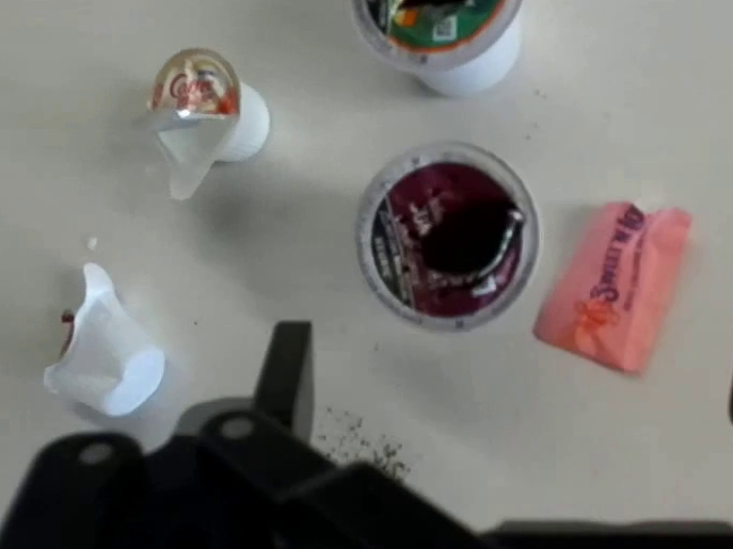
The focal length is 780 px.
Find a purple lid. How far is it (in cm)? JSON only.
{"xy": [420, 200], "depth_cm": 20.4}
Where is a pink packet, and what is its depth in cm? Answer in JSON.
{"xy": [612, 289], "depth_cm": 22.5}
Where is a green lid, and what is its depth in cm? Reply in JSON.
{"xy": [489, 17], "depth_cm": 20.3}
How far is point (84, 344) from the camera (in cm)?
25.7
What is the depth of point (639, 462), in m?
0.227
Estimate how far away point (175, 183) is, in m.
0.243
